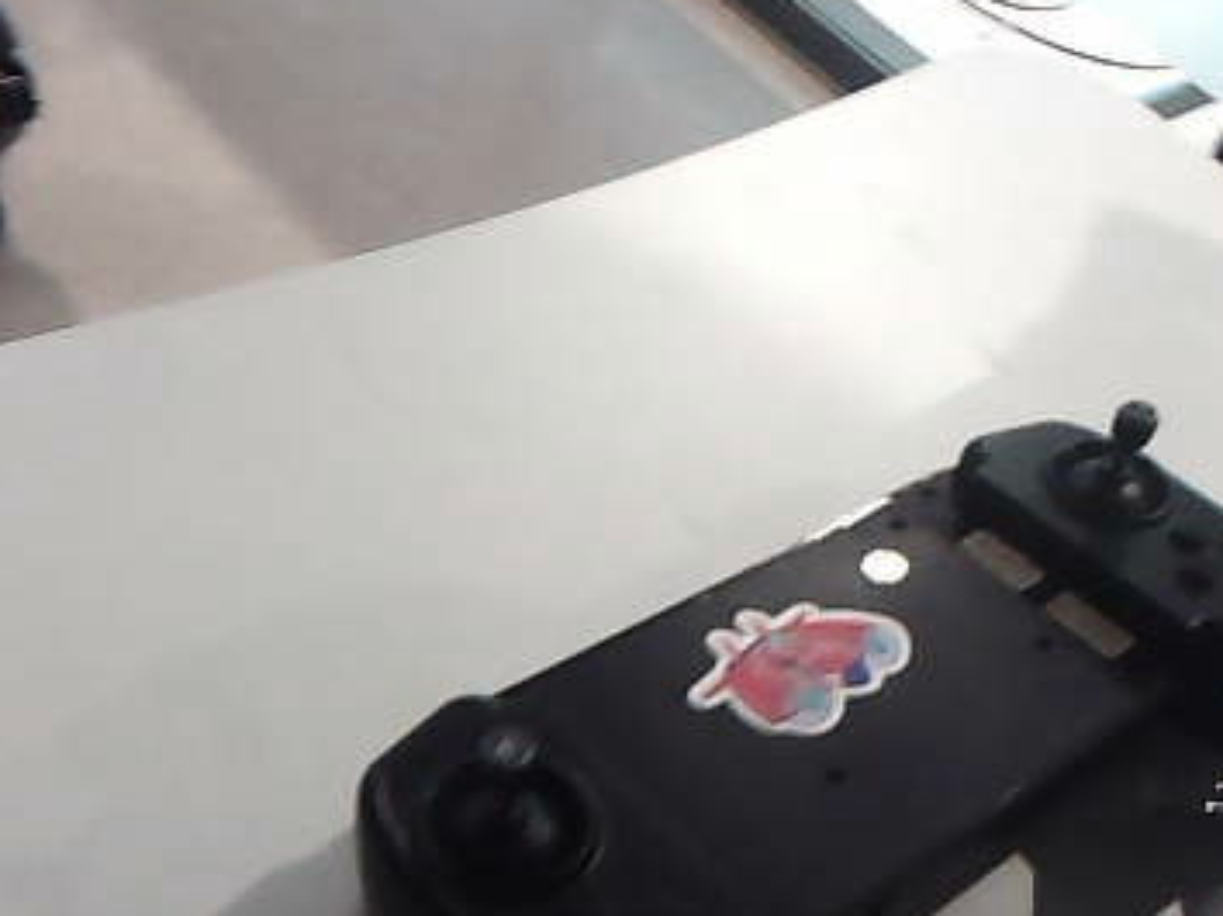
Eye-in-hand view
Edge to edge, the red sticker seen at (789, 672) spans 3.7 cm.
